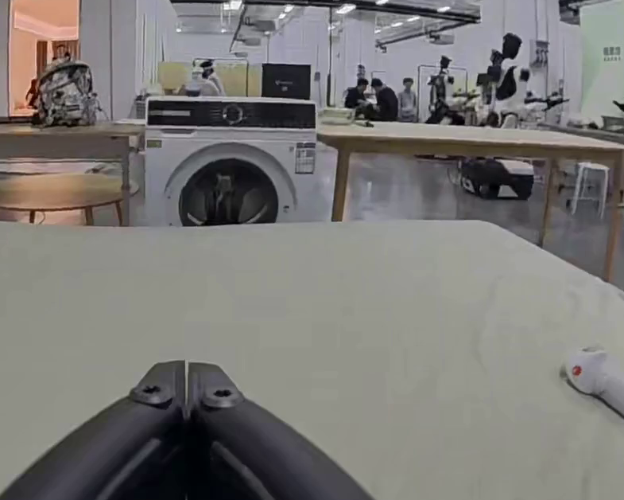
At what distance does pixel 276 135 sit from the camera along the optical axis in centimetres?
148.3

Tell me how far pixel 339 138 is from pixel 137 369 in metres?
1.229

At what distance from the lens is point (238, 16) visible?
728.8 cm

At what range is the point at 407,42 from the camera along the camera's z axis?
775.1cm

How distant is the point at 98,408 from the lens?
40.7cm

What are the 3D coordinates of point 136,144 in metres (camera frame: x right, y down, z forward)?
(-0.636, -0.380, 1.528)

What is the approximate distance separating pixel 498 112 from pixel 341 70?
14.200ft

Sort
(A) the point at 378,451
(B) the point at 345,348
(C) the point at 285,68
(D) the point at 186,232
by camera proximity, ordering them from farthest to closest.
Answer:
1. (C) the point at 285,68
2. (D) the point at 186,232
3. (B) the point at 345,348
4. (A) the point at 378,451

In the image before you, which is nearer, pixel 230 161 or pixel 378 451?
pixel 378 451

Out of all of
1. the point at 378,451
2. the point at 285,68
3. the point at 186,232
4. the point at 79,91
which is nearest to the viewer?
the point at 378,451

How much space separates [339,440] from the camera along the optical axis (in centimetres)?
42.2

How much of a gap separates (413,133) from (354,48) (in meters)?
6.812

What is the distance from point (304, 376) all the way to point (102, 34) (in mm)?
6414

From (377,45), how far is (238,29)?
2594 mm

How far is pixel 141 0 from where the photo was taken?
5.592 m

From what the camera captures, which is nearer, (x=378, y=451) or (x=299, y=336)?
(x=378, y=451)

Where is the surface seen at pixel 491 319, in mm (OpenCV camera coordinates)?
(277, 111, 671)

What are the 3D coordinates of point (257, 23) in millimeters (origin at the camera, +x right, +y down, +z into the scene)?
(-853, -4076, 7475)

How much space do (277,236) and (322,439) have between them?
612 millimetres

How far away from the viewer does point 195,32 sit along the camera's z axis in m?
7.401

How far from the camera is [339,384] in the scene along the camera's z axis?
1.661 ft

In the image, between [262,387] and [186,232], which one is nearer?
[262,387]

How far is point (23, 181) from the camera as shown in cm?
177.8
